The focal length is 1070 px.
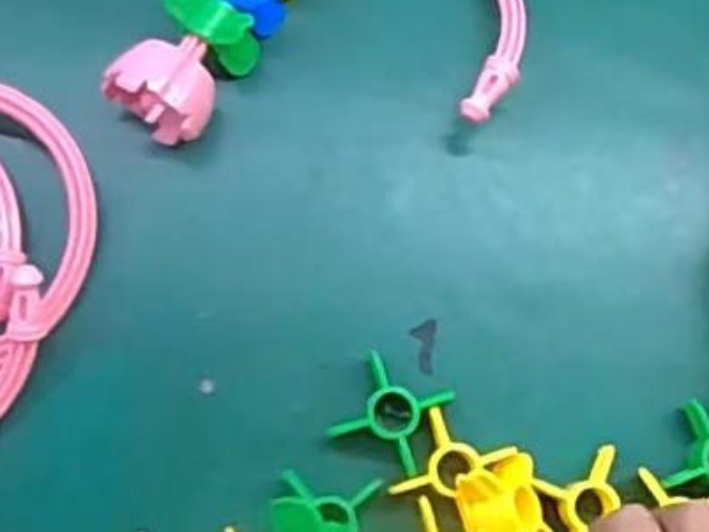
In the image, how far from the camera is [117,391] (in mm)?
482

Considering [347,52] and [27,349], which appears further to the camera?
[347,52]

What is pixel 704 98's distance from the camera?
0.535m

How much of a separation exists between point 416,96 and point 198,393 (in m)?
0.176

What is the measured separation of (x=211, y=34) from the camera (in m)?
0.480

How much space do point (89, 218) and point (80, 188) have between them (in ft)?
0.046

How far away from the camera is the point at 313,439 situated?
1.579 feet

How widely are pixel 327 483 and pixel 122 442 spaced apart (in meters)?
0.092

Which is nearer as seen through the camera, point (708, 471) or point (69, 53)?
point (708, 471)

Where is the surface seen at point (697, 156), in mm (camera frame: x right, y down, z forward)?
(169, -54, 527)

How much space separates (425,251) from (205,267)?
103 mm

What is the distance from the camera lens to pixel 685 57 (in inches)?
21.16

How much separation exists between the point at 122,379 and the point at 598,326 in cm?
21.8

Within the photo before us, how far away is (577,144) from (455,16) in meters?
0.087

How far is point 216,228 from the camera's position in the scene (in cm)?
50.8

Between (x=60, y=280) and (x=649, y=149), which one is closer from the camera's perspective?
(x=60, y=280)

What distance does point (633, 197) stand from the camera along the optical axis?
520 mm

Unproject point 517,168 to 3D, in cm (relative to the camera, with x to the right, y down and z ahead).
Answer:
(8.0, -4.8, 52.3)

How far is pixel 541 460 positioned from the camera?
484mm

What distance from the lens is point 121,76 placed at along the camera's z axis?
0.463 m

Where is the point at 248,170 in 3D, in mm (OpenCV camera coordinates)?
(-51, -46, 514)
